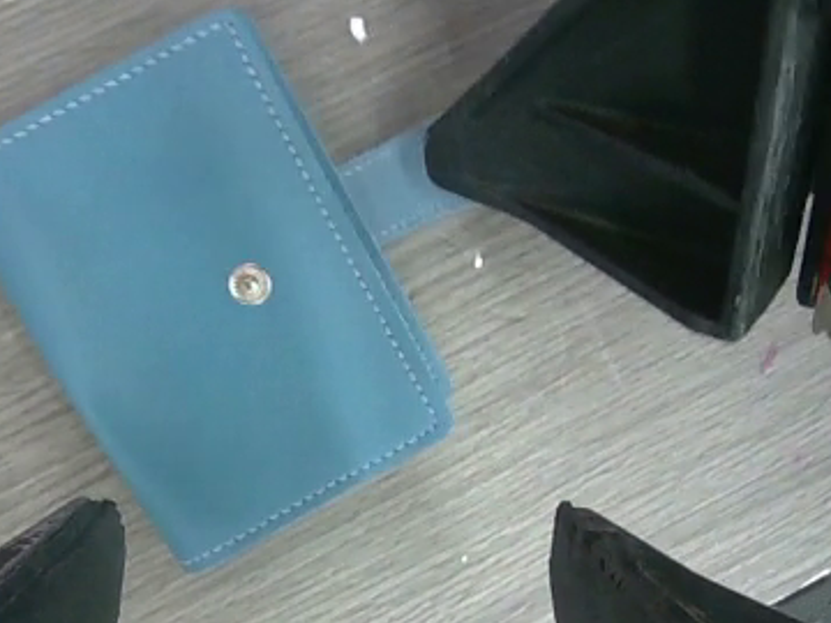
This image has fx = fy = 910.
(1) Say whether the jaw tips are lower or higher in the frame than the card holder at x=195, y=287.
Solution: lower
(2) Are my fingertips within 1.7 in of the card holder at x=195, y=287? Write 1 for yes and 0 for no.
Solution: 0
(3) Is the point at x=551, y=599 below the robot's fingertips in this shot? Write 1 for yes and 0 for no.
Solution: 1
